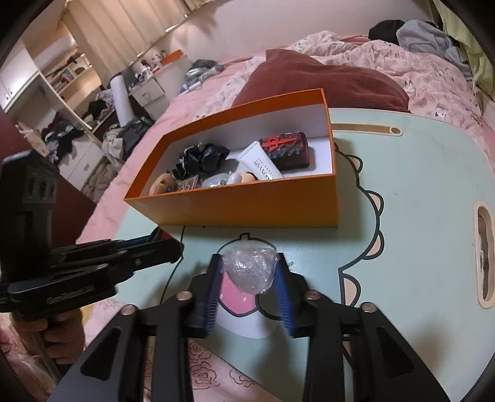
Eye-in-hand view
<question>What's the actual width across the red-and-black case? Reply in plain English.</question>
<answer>A gripper closing on the red-and-black case needs an opening of about 1.7 inches.</answer>
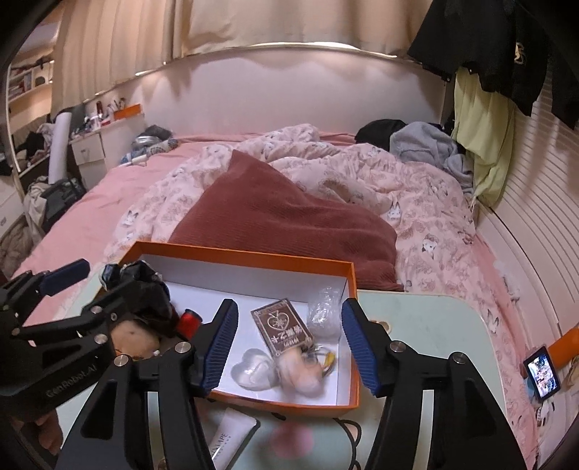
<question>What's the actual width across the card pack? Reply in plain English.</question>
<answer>A gripper closing on the card pack needs an opening of about 1.5 inches.</answer>
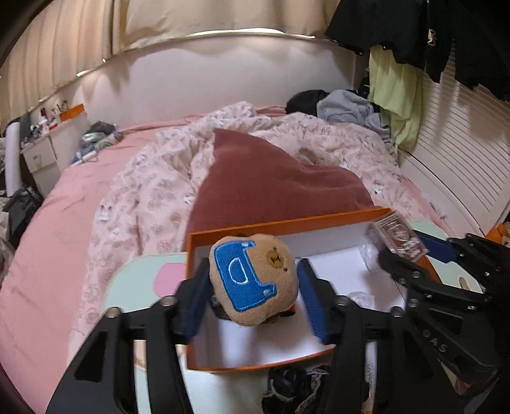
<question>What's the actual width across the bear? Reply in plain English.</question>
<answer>A gripper closing on the bear needs an opening of about 1.8 inches.</answer>
